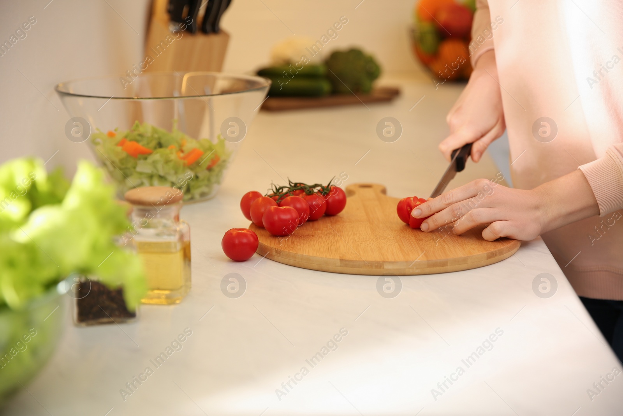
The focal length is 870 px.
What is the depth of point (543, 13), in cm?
96.4
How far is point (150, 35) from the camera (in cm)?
123.4
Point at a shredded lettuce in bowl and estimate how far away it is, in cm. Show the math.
Location: (162, 160)
Opposite edges: (95, 148), (224, 169)
Size in the image = sqrt((224 - 95)**2 + (169 - 148)**2) = 131 px
Physical size ~ 14.5 cm
Depth = focal length * physical size / size in the image = 870 * 14.5 / 131 = 96.3 cm
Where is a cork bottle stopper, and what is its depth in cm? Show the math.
Location: (154, 196)
Opposite edges: (124, 196), (183, 195)
Size in the image = sqrt((183 - 124)**2 + (196 - 195)**2) = 59 px
Physical size ~ 5.0 cm
Depth = focal length * physical size / size in the image = 870 * 5.0 / 59 = 73.7 cm
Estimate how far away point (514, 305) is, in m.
0.768
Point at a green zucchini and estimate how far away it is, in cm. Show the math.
Location: (293, 71)
Opposite edges: (257, 72), (326, 70)
Size in the image = sqrt((326 - 257)**2 + (72 - 70)**2) = 69 px
Physical size ~ 12.8 cm
Depth = focal length * physical size / size in the image = 870 * 12.8 / 69 = 161.4 cm
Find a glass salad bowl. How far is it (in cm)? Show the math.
Location: (164, 126)
Opposite edges: (67, 124), (248, 128)
Size in the image = sqrt((248 - 67)**2 + (128 - 124)**2) = 181 px
Physical size ~ 20.5 cm
Depth = focal length * physical size / size in the image = 870 * 20.5 / 181 = 98.5 cm
